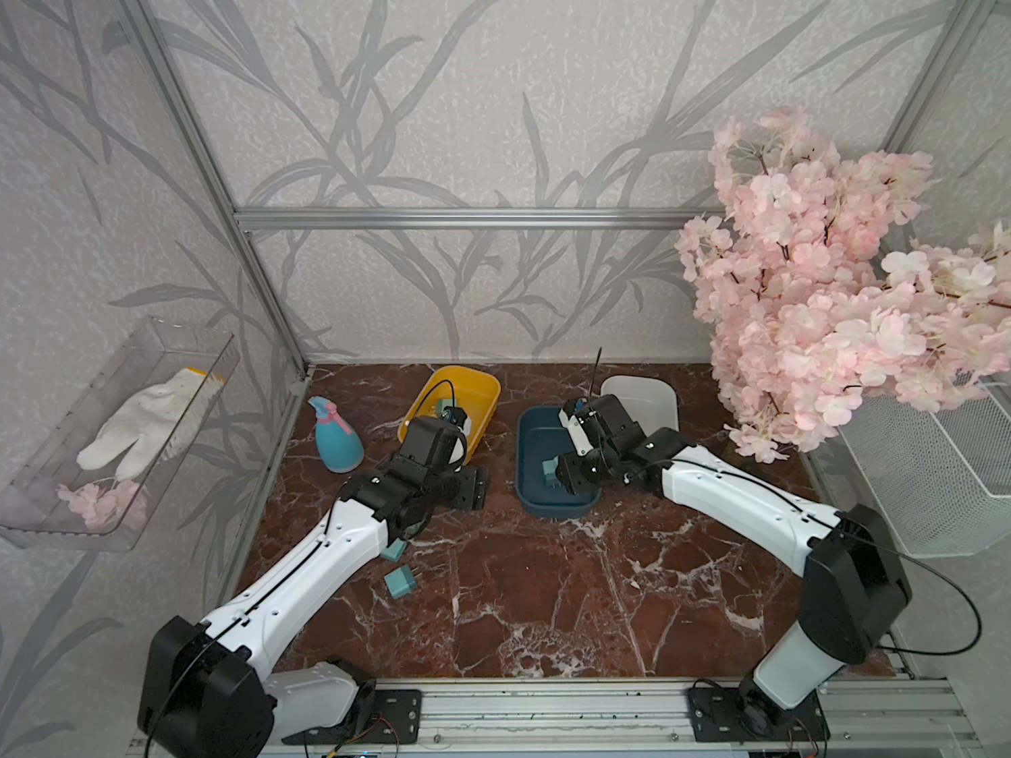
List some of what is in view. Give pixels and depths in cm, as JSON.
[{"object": "white work glove", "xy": [158, 421], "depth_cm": 69.7}]
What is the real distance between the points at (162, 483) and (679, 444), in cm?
66.1
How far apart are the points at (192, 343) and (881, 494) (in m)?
1.181
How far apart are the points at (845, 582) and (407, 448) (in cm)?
47.3
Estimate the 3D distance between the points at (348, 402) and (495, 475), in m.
0.403
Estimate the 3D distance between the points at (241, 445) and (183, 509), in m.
0.198
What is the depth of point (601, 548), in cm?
92.8
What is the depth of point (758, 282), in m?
0.698
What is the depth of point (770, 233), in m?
0.600
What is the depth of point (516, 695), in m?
0.785
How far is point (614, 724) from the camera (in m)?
0.750
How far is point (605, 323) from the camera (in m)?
1.195
